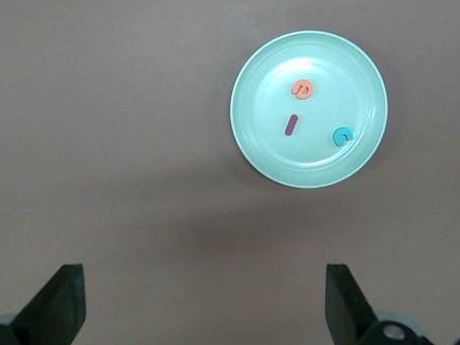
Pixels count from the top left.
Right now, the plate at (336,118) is 0.399 m from the gripper tips.
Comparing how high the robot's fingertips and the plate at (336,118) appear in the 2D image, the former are lower.
